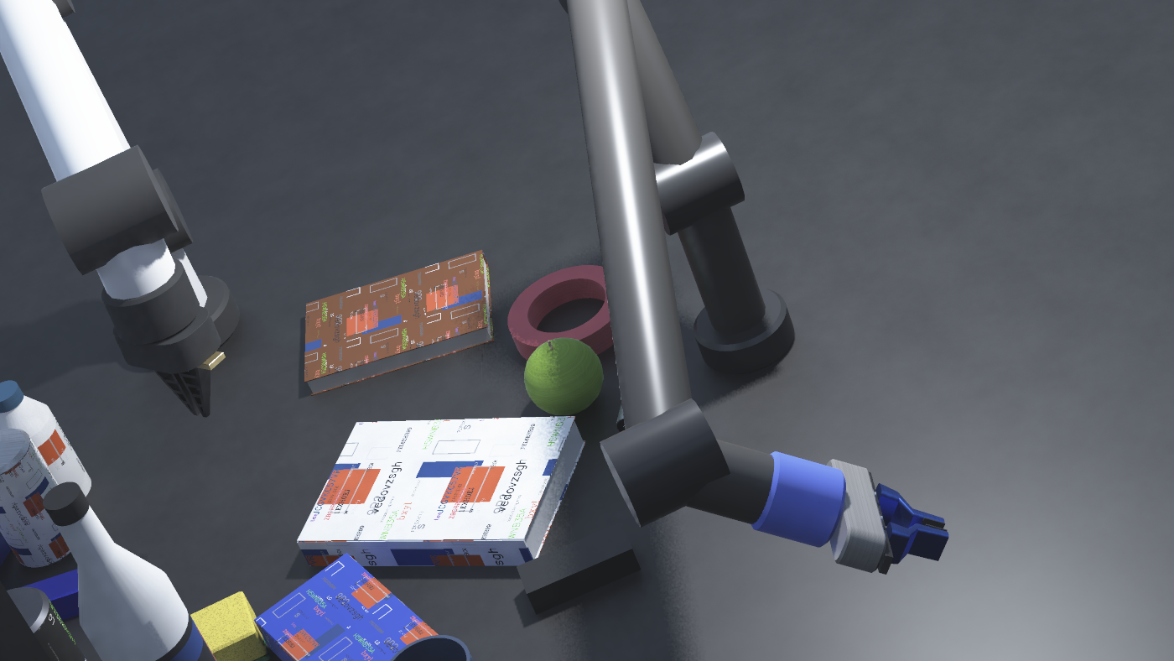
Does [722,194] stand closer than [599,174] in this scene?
No

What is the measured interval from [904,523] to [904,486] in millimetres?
290

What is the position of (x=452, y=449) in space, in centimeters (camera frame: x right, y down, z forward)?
(-11.8, 10.4, 229.4)

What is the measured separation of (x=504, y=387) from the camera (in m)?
2.390

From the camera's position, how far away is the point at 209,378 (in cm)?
226.2

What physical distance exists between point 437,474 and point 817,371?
1.122 ft

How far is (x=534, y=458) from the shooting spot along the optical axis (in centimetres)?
224.9

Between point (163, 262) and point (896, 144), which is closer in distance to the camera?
point (163, 262)

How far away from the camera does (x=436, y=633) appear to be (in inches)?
83.06

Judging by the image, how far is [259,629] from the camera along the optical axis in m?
2.199

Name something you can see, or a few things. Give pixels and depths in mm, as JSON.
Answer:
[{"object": "bottle", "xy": [122, 591], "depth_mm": 1986}]

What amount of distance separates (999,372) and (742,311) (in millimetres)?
231

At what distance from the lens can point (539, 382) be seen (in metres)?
2.293

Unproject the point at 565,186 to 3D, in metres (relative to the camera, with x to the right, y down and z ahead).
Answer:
(-0.021, -0.143, 2.608)

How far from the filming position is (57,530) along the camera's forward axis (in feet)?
7.807

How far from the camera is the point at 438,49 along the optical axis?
289.3 cm

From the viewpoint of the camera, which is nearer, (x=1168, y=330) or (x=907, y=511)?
(x=907, y=511)

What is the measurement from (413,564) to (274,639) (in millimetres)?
143
